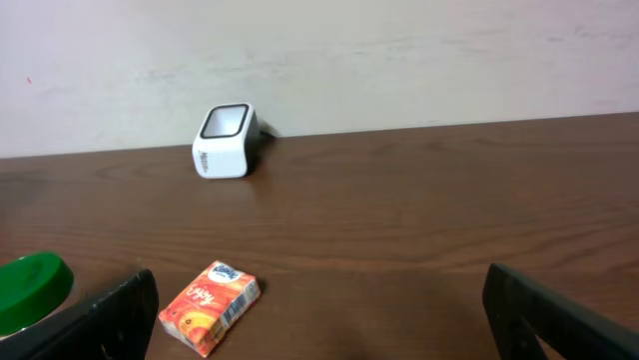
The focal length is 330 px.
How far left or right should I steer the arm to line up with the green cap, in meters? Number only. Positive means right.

-0.224

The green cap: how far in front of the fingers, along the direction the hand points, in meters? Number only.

0.126

